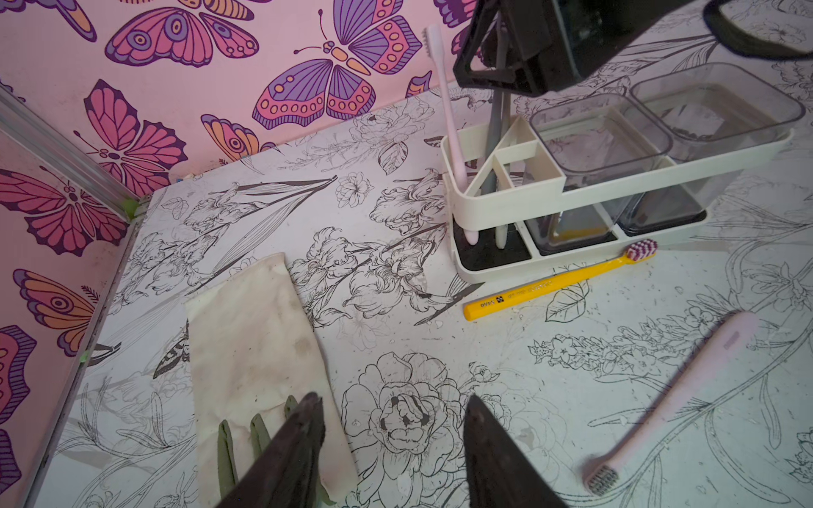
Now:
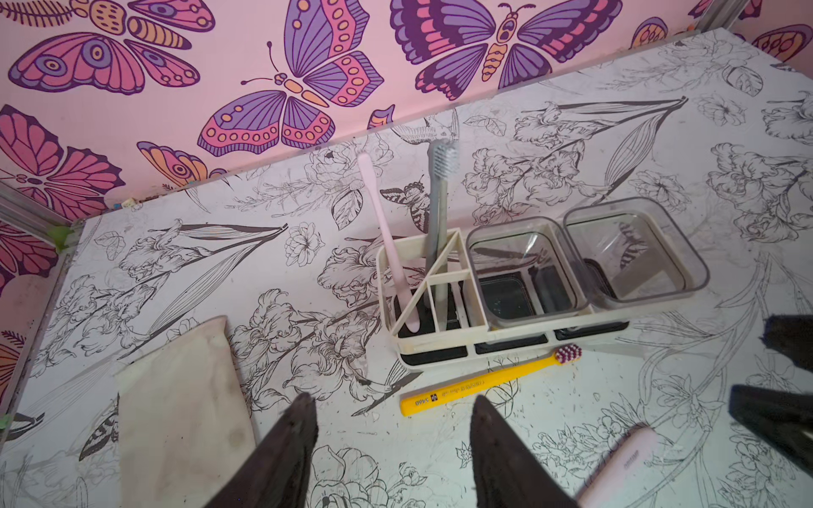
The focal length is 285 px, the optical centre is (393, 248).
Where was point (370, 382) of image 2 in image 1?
[430, 295]
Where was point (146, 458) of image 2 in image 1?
[216, 370]
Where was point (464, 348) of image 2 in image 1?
[526, 250]
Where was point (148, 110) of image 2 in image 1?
[213, 82]
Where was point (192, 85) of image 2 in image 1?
[252, 56]
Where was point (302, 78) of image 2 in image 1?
[348, 45]
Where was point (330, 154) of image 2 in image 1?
[373, 117]
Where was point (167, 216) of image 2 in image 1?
[225, 181]
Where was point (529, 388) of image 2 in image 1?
[601, 288]
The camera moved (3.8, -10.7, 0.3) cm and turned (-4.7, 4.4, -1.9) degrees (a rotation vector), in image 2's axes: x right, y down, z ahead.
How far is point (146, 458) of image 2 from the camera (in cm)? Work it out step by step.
Same point in image 1: (216, 370)
Lens distortion: small, but non-square pixels can throw off triangulation
Depth by eye ≈ 27.7 cm
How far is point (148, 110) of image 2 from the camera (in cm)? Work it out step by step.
Same point in image 1: (213, 82)
Lens distortion: small, but non-square pixels can throw off triangulation
Depth by eye ≈ 39.7 cm
